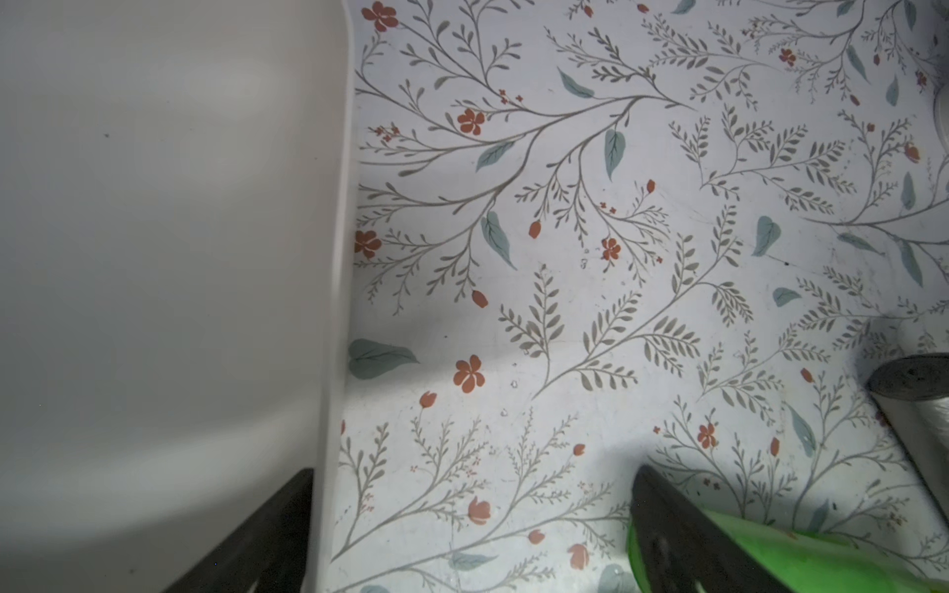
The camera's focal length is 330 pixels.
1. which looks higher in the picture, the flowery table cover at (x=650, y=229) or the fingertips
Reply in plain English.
The flowery table cover at (x=650, y=229) is higher in the picture.
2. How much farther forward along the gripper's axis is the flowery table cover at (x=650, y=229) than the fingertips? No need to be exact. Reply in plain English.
Around 14cm forward.
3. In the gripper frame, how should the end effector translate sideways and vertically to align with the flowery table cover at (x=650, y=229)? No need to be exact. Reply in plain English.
Move the gripper 11cm right and 3cm up.
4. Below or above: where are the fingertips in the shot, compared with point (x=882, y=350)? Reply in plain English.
In the shot, the fingertips are below point (x=882, y=350).
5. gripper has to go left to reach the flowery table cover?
no
